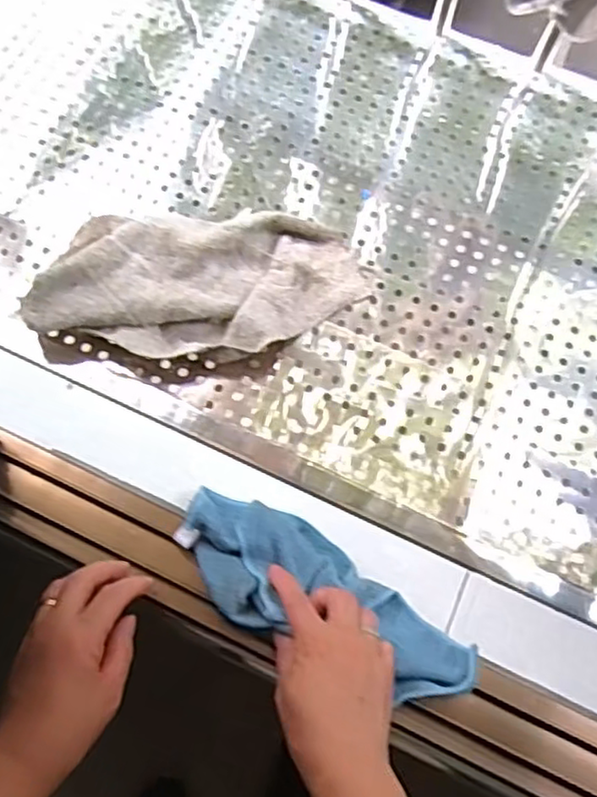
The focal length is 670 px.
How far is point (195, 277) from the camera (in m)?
0.57
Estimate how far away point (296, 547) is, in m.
0.48
